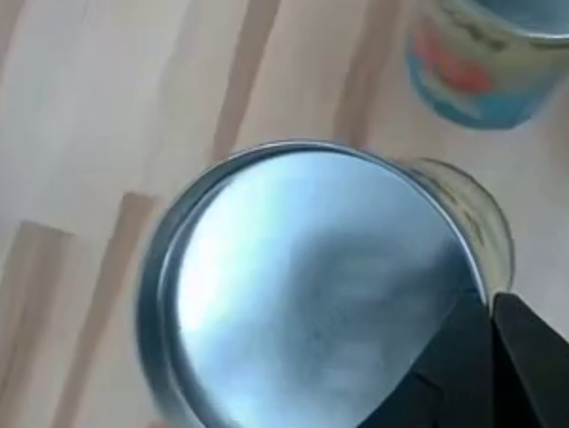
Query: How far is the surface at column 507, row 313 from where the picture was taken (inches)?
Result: Around 3.6in
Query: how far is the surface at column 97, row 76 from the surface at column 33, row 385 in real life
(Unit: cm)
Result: Around 14.9cm
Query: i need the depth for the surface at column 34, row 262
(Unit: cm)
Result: Around 32.2cm
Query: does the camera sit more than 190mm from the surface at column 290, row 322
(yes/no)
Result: No
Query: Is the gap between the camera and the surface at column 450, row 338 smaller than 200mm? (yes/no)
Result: Yes
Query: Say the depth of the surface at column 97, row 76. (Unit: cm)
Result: Around 33.0cm
